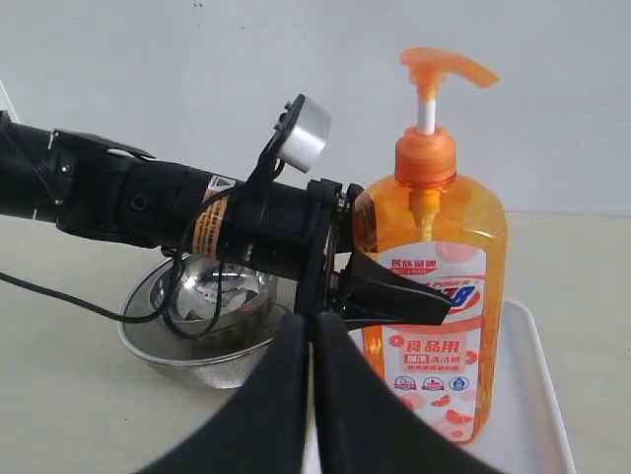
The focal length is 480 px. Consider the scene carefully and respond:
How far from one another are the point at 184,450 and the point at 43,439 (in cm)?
49.9

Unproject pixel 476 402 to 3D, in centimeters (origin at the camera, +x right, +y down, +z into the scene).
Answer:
(11.5, 13.0, 34.6)

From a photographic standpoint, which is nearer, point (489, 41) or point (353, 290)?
point (353, 290)

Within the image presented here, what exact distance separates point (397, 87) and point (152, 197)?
436 millimetres

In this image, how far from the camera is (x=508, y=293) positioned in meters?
0.53

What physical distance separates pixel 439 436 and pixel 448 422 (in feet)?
1.04

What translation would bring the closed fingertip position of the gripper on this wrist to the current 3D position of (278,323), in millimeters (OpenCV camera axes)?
(-38, 84, 416)

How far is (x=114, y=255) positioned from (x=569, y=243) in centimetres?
64.2

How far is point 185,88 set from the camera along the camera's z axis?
0.78m

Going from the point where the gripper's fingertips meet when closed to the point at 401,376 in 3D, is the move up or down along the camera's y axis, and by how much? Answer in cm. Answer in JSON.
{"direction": "down", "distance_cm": 7.7}

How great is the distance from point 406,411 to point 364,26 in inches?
23.85

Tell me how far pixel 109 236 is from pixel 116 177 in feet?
0.12

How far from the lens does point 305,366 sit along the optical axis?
0.300 feet

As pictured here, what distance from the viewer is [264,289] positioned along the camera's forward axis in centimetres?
51.5

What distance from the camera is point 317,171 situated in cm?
76.6

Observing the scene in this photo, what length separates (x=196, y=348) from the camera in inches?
19.75

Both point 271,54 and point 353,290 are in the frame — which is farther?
point 271,54

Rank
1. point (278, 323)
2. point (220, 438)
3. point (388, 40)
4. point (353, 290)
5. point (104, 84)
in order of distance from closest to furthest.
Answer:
point (220, 438) → point (353, 290) → point (278, 323) → point (388, 40) → point (104, 84)

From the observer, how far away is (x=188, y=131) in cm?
82.4

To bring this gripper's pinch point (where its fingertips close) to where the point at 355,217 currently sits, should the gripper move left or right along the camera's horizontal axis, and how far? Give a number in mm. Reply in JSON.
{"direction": "right", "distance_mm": 26}

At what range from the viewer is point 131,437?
1.469 feet

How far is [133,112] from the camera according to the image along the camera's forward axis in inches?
33.47

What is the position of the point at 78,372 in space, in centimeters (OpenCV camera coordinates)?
(-25.8, 16.9, 53.7)

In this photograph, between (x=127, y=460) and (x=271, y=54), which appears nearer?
(x=127, y=460)

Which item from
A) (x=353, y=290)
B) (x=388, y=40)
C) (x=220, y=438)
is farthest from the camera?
(x=388, y=40)

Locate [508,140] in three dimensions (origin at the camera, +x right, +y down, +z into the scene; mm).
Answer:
(248, -98, 623)

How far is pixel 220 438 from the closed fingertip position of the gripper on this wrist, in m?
0.06
